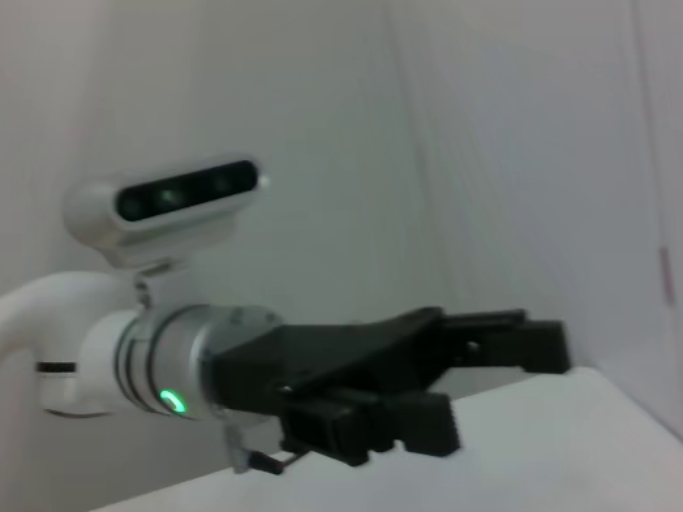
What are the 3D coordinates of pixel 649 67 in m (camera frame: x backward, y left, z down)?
(-0.506, -0.197, -0.121)

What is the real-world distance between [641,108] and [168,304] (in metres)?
0.336

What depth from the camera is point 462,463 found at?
646 mm

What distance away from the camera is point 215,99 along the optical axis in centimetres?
96.8

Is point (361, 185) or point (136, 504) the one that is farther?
point (361, 185)

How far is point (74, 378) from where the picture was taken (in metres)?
0.472

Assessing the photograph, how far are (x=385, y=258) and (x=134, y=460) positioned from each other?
432 millimetres

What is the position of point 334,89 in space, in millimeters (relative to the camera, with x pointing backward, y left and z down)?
(-988, 9, -207)

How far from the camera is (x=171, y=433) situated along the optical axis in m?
1.066

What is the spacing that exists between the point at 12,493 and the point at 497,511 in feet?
2.411

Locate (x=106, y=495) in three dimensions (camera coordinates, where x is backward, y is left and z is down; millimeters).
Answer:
(-1074, 317, 324)

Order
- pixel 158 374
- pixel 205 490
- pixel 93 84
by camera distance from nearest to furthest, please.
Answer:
pixel 158 374
pixel 205 490
pixel 93 84

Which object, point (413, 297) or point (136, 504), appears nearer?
point (136, 504)

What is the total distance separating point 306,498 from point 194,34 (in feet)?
1.846

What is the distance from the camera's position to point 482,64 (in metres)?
0.775

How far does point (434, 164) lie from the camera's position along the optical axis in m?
1.033

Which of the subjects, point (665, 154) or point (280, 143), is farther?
point (280, 143)

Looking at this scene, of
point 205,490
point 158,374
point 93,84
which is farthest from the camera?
point 93,84

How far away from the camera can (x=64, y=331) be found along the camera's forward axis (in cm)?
48.1

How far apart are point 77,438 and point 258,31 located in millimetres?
570

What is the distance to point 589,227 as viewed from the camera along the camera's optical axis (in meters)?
0.651

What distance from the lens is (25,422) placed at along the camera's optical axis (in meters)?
1.026

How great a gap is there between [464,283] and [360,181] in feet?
0.646
